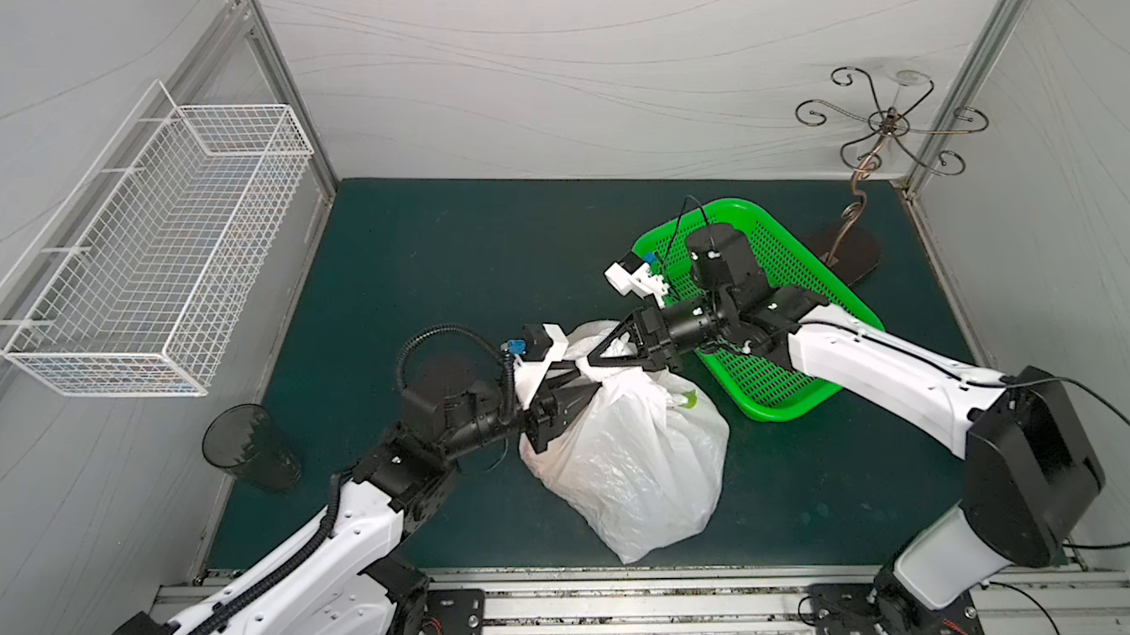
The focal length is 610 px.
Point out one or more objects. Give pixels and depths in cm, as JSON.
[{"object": "bronze ornate hook stand", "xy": [846, 249], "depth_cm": 107.2}, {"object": "white wire basket", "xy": [136, 283], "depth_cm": 69.2}]
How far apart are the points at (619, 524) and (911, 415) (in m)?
0.392
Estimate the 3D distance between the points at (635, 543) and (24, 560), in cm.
62.6
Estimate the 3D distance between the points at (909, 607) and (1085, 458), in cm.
29.0
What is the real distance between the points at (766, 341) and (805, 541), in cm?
37.5
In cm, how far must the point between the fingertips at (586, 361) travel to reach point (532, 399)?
9.0
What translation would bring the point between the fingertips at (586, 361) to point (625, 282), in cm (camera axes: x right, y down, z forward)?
4.8, -9.3, 2.4
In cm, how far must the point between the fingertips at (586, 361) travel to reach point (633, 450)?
11.6
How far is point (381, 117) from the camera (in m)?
1.135
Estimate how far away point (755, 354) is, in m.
0.626
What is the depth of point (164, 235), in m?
0.735
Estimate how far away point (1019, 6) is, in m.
0.952
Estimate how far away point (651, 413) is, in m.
0.693
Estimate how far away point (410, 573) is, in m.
0.673
